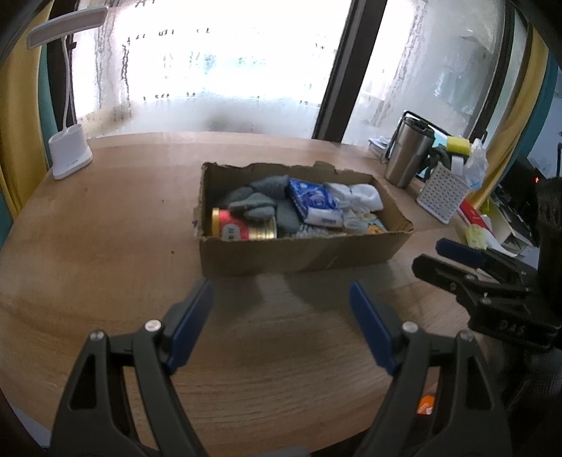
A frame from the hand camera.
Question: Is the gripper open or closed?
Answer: It is open.

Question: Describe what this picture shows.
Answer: A black gripper is held over a brown table with an open container of mixed items on it, in front of bright windows with curtains at the sides.

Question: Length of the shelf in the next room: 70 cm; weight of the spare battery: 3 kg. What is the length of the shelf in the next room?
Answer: The shelf in the next room is 70 cm long.

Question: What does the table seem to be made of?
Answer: The table seems to be made of wood.

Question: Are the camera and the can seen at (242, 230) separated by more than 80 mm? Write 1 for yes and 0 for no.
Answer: 1

